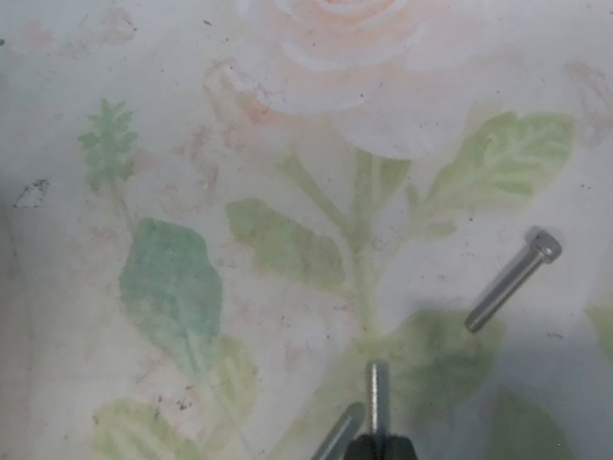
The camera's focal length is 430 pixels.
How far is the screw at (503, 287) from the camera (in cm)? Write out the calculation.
Real span ≈ 3.7 cm
Edge pixels: (465, 326), (553, 238)
Span in the image = √((553 - 465)² + (326 - 238)²) = 124 px
Distance = focal length · real span / span in the image = 430 · 3.7 / 124 = 12.8 cm
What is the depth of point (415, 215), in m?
0.141
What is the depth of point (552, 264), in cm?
13.2
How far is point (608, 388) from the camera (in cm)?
11.9
